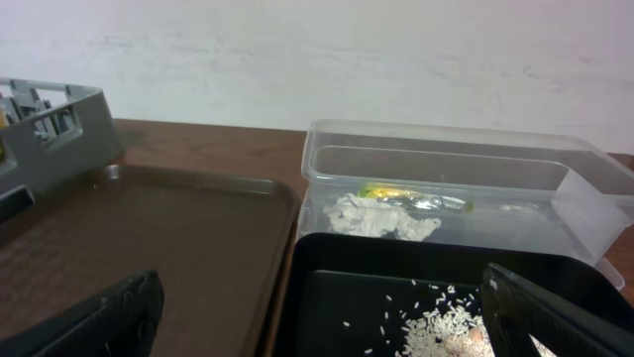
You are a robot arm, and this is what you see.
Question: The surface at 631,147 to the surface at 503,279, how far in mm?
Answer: 733 millimeters

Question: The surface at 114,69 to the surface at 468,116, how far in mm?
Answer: 656 millimeters

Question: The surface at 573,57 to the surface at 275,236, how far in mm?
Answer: 554 millimeters

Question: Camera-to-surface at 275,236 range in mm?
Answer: 358 millimeters

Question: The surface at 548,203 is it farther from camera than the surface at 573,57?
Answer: no

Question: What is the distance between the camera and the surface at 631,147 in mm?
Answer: 585 millimeters

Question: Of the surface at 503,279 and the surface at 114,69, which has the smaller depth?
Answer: the surface at 503,279

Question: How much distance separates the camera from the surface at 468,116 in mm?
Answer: 581 millimeters

